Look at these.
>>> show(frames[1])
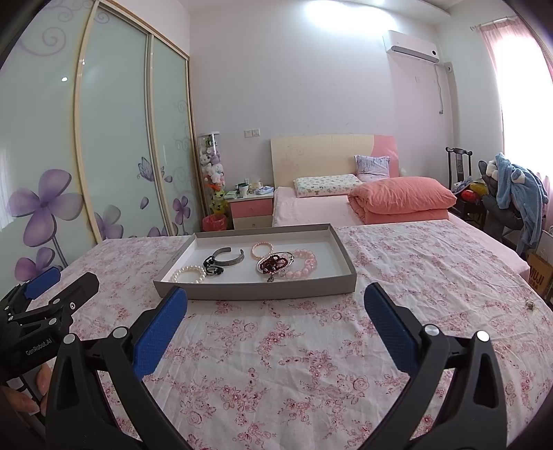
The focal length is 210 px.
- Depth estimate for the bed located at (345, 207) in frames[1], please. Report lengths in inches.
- Around 62.1 inches
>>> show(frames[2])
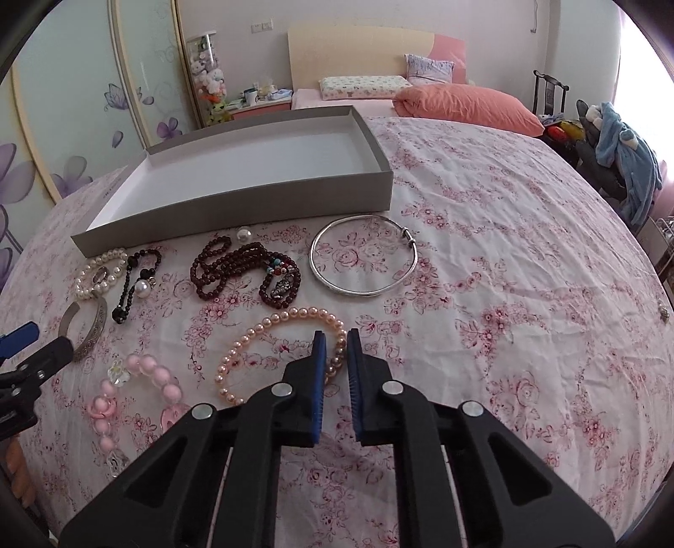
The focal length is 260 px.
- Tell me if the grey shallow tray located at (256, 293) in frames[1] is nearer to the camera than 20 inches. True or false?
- True
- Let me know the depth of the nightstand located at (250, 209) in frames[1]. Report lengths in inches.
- Around 83.9 inches
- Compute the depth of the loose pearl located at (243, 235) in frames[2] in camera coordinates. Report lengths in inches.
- Around 6.8 inches
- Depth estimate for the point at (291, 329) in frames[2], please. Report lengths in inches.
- Around 5.3 inches
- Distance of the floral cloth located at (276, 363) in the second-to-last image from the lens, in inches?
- Around 7.8 inches
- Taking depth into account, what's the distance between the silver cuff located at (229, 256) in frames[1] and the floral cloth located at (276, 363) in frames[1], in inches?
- Around 10.7 inches
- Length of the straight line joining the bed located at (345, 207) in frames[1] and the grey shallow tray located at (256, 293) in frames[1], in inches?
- Around 55.7 inches
